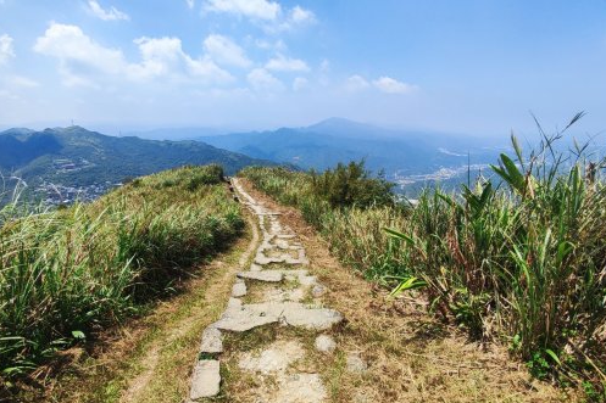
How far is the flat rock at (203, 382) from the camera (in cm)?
298.2
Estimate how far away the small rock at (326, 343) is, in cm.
347.8
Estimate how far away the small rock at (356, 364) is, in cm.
313.7
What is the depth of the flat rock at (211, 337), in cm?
356.2
